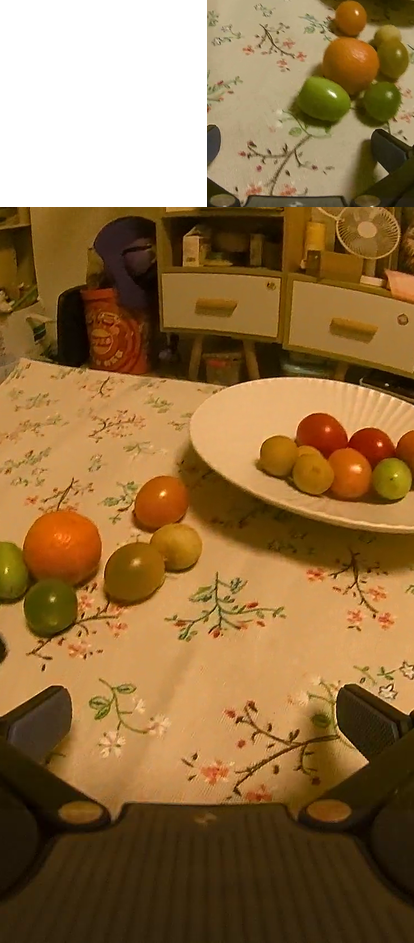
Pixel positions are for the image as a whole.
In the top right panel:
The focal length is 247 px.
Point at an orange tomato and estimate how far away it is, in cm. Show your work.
Location: (350, 16)
Edge pixels: (334, 16), (366, 22)
Apparent size = sqrt((366 - 334)^2 + (22 - 16)^2) = 33 px
True size: about 3.0 cm
Depth = focal length * true size / apparent size = 247 * 3.0 / 33 = 22.5 cm
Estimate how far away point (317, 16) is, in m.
0.240
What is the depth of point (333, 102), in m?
0.150
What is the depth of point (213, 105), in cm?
16.4
